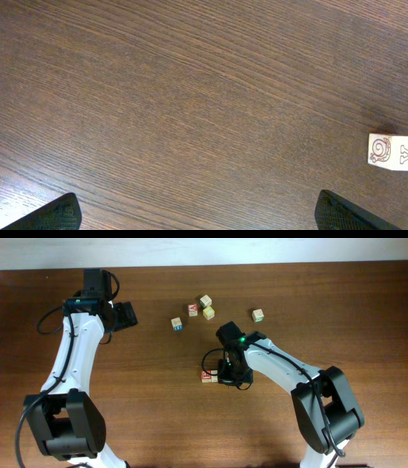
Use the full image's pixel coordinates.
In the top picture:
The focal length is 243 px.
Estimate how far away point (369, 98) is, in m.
0.240
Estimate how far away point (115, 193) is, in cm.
24.2
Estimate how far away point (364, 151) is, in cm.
24.1
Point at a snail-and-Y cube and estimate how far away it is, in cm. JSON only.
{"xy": [397, 151], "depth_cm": 21.0}
